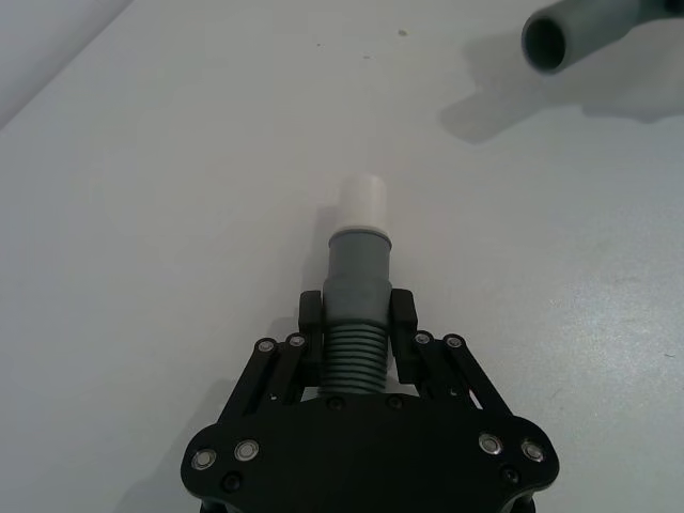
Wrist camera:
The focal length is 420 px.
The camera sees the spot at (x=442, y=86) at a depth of 24.4 cm.
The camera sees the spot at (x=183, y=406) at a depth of 15.9 cm.
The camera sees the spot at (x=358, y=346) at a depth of 14.8 cm.
